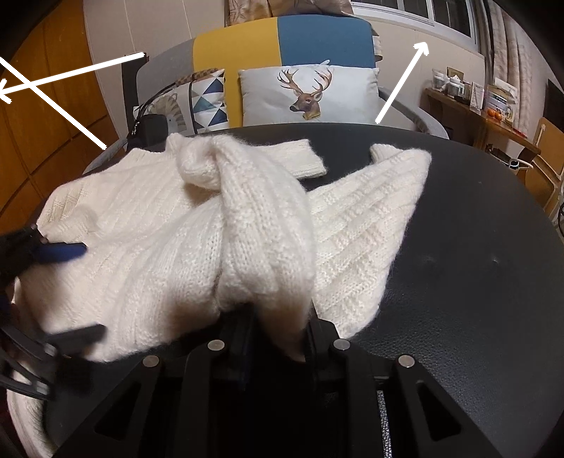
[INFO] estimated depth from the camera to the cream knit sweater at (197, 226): 4.5 inches
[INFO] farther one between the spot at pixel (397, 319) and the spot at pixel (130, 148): the spot at pixel (130, 148)
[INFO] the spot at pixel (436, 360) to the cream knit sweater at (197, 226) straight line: 6.6 inches
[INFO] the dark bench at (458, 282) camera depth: 4.9 inches
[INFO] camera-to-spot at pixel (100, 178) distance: 9.8 inches
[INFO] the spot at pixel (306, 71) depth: 22.5 inches
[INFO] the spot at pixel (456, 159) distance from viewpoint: 9.5 inches
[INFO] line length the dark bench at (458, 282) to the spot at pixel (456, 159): 9.9 inches
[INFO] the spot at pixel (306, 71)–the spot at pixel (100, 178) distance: 27.9 inches
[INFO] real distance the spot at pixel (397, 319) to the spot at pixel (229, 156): 5.6 inches
